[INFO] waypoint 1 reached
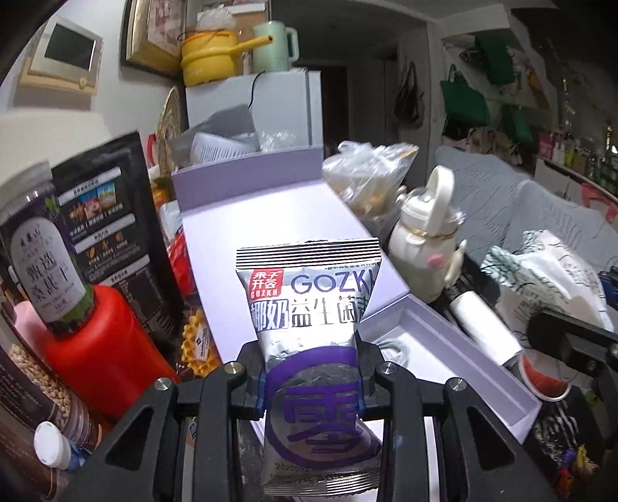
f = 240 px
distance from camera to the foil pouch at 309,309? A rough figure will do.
Roughly 9 centimetres.

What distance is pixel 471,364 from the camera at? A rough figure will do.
Estimated at 20 centimetres.

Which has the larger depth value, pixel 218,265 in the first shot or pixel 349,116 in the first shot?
Pixel 349,116 in the first shot.

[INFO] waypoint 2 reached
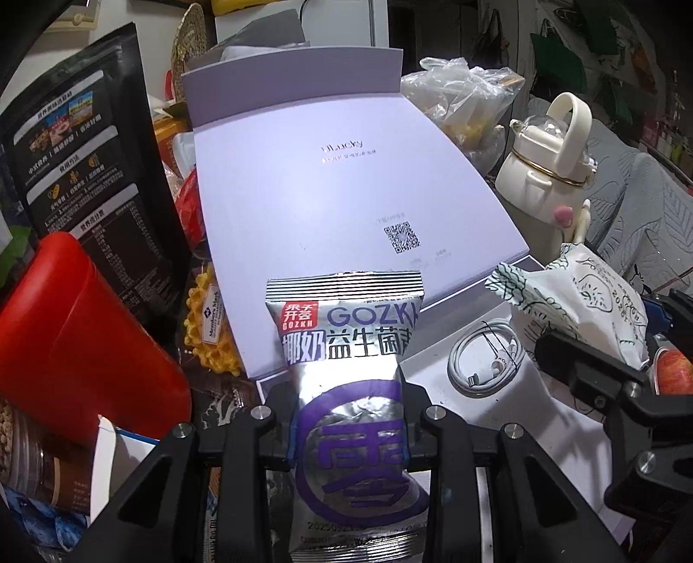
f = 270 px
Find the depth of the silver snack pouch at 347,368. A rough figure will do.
The silver snack pouch at 347,368 sits about 8 centimetres away.

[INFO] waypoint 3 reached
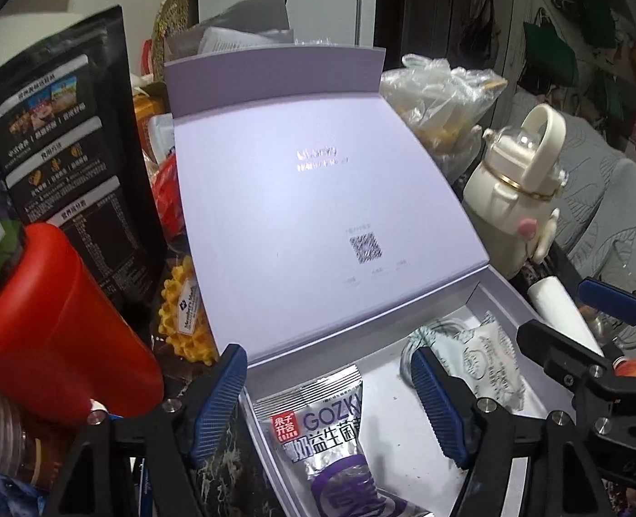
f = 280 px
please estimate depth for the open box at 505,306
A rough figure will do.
Somewhere near 20 centimetres.

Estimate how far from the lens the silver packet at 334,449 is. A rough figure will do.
I'd estimate 12 centimetres.

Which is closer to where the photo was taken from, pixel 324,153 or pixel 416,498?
The nearer one is pixel 416,498.

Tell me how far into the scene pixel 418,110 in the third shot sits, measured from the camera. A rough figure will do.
26 centimetres, roughly.

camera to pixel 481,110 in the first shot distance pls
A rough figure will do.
That's 117 centimetres.

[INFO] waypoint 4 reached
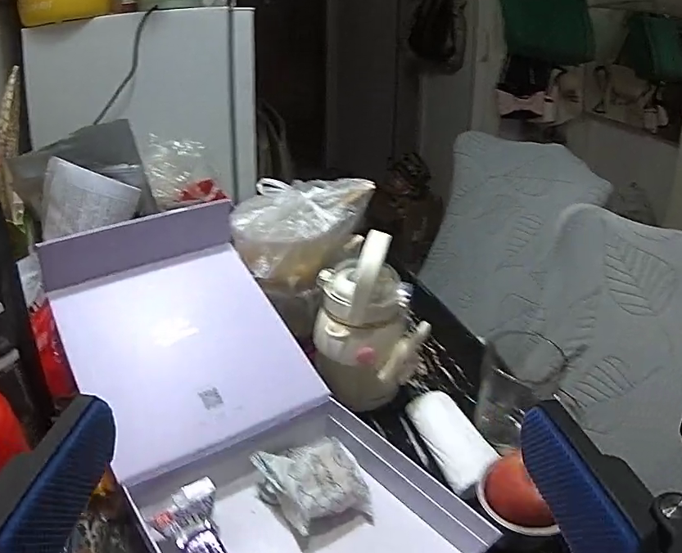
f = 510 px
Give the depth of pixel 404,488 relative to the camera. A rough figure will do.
It's 43 centimetres away.

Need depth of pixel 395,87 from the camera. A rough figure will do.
Its depth is about 309 centimetres.

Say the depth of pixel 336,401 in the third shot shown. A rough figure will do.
Somewhere near 14 centimetres.

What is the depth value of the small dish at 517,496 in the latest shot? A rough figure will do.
About 36 centimetres.

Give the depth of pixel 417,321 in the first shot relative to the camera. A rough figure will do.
About 27 centimetres.

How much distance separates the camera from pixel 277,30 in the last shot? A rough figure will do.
Roughly 352 centimetres.

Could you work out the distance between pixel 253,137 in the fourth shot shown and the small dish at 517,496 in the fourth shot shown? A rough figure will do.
It comes to 95 centimetres.

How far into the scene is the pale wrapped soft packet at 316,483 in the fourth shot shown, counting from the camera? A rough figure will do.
40 centimetres from the camera.

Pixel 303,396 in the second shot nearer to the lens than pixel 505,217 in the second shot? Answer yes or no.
Yes.

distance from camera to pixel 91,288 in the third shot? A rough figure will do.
Estimated at 12 centimetres.

